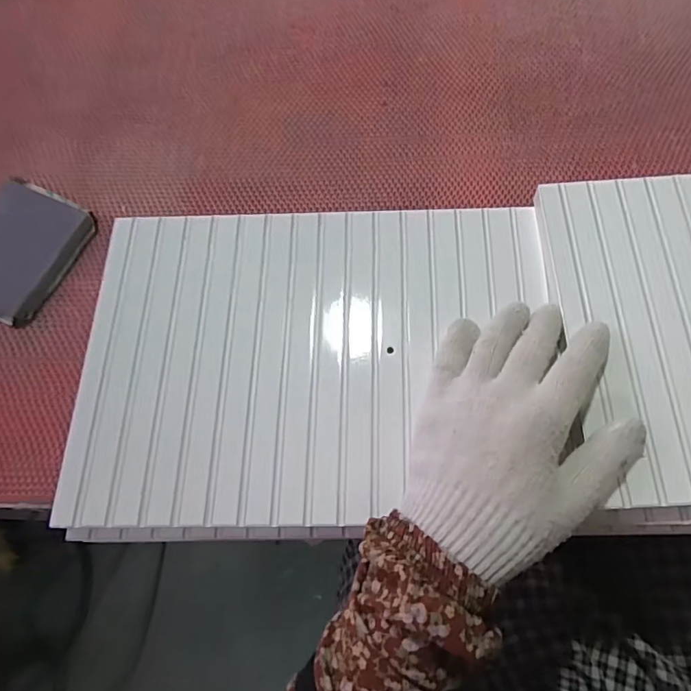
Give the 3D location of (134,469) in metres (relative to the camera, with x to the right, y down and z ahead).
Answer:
(-0.129, 0.077, 0.310)

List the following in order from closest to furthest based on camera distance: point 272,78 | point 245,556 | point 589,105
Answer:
1. point 589,105
2. point 272,78
3. point 245,556

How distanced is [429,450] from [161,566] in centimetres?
102.1

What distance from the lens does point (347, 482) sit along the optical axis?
29.5 cm

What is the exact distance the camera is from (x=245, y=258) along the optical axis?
0.368 meters

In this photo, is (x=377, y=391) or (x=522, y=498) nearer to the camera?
(x=522, y=498)

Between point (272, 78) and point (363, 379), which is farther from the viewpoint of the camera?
point (272, 78)

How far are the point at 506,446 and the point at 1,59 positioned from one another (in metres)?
0.708

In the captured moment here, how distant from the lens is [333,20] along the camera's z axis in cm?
59.9

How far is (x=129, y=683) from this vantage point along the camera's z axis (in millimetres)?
1009

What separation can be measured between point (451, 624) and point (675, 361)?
0.685 m

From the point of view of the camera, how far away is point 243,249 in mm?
371

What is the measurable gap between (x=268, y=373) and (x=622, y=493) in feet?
0.751

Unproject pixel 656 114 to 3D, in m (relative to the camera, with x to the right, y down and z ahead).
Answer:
(0.324, -0.239, 0.505)

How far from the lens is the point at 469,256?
349 millimetres

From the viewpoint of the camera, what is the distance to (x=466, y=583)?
0.219 metres

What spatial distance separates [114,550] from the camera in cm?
113.3

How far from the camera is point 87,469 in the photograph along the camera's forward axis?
31.4 cm

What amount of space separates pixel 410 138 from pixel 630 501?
41.9 cm

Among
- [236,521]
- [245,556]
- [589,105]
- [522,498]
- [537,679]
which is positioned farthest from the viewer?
[245,556]

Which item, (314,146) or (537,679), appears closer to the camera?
(537,679)

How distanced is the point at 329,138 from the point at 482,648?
1.621 ft

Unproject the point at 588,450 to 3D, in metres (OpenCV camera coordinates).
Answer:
(0.132, 0.057, 0.253)
